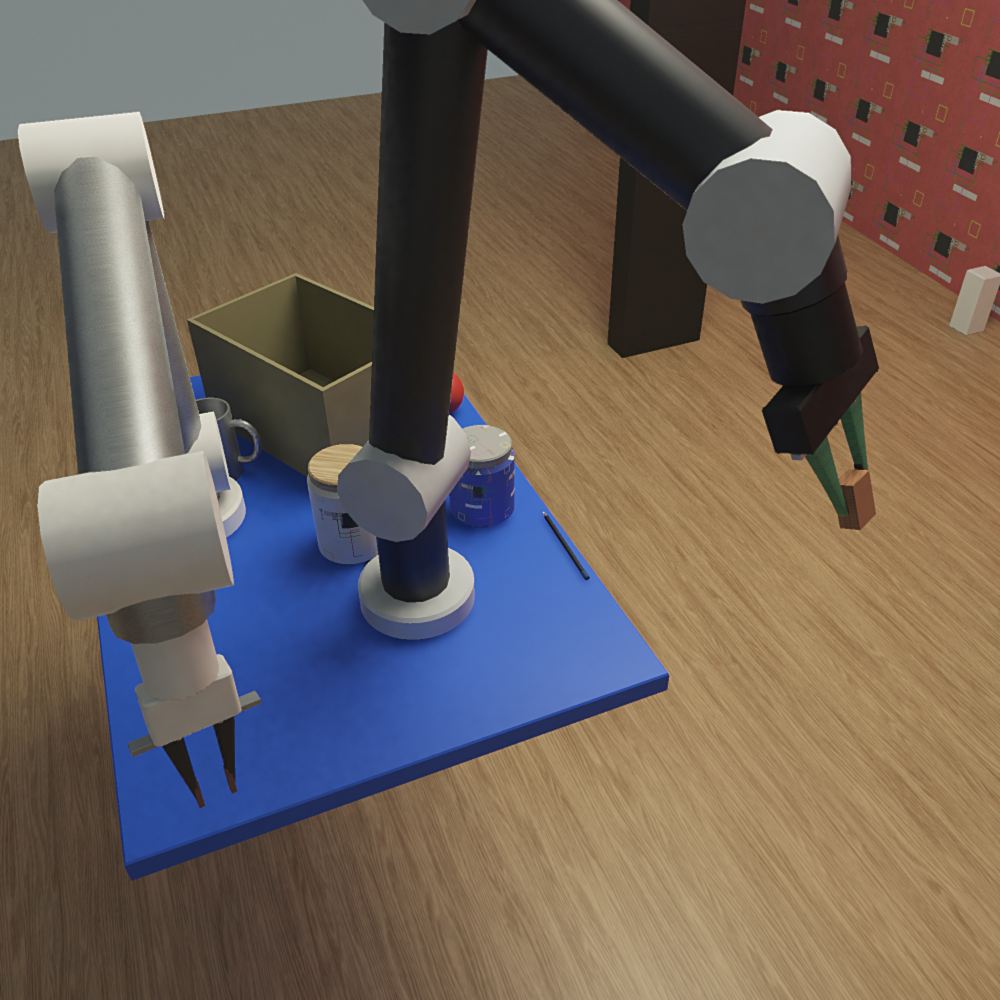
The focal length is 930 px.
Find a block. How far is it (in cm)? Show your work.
Position in the image: (857, 499)
Edge pixels: (856, 529), (858, 470)
Size in the image = √((858 - 856)² + (529 - 470)²) = 59 px
True size ≈ 5.1 cm
Depth = focal length · true size / size in the image = 930 · 5.1 / 59 = 80.4 cm
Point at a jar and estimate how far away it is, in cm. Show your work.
Position in the image: (486, 479)
Edge pixels: (482, 425), (482, 526)
Size in the image = 526 - 425 = 101 px
True size ≈ 13.2 cm
Depth = focal length · true size / size in the image = 930 · 13.2 / 101 = 121.5 cm
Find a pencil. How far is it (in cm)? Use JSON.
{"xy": [567, 548], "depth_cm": 118.9}
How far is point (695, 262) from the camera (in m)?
0.684
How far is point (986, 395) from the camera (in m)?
2.805
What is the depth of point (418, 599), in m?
1.075
